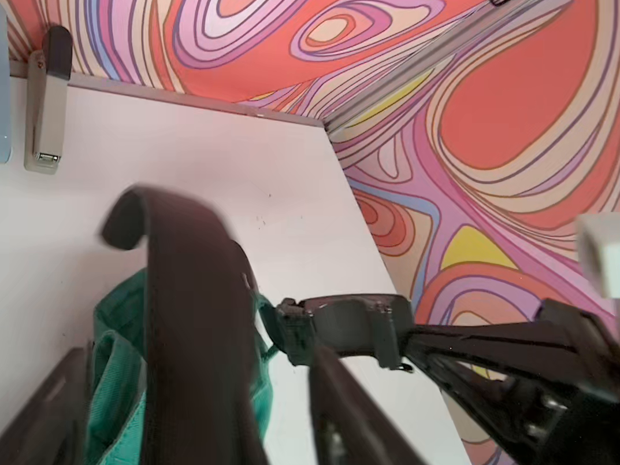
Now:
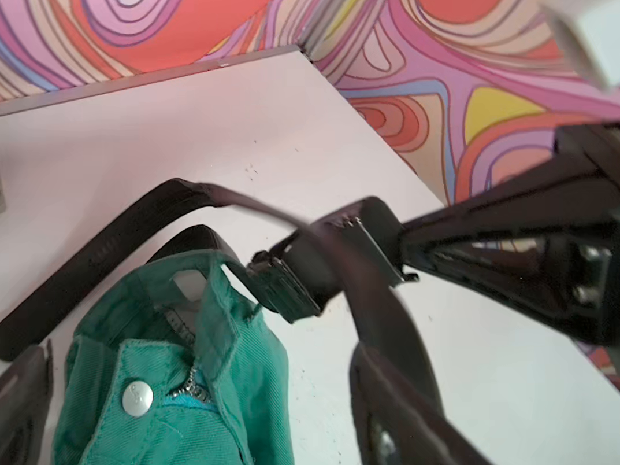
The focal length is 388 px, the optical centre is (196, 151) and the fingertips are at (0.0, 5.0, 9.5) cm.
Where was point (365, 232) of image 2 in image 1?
[389, 321]
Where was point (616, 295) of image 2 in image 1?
[558, 439]
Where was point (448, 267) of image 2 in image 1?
[438, 371]
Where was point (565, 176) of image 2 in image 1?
[548, 341]
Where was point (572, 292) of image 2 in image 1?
[524, 425]
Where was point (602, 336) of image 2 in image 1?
out of view
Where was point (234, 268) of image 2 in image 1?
[265, 307]
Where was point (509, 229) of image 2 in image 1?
[498, 362]
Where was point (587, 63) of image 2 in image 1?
[598, 275]
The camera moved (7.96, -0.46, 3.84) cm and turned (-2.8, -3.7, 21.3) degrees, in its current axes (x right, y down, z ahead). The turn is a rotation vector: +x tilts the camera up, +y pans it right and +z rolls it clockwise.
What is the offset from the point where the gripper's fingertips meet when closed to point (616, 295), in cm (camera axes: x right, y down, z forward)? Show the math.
In image 1: (558, 439)
Lens distortion: small, but non-square pixels can throw off triangulation
Depth ≈ 14.7 cm
Right of the camera ≈ 16.0 cm
Down from the camera ≈ 5.1 cm
Offset = (right, down, depth) - fingertips = (16.0, 5.1, 14.7) - (0.0, 5.0, 9.5) = (16.0, 0.1, 5.2) cm
If I closed now, would that point be between the fingertips? no
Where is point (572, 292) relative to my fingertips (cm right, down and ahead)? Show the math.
In image 1: (524, 425)
Lens distortion: small, but non-square pixels can throw off triangulation
Depth ≈ 16.1 cm
Right of the camera ≈ 15.7 cm
Down from the camera ≈ 5.5 cm
Offset = (right, down, depth) - fingertips = (15.7, 5.5, 16.1) - (0.0, 5.0, 9.5) = (15.7, 0.5, 6.6) cm
If I closed now, would that point be between the fingertips? no
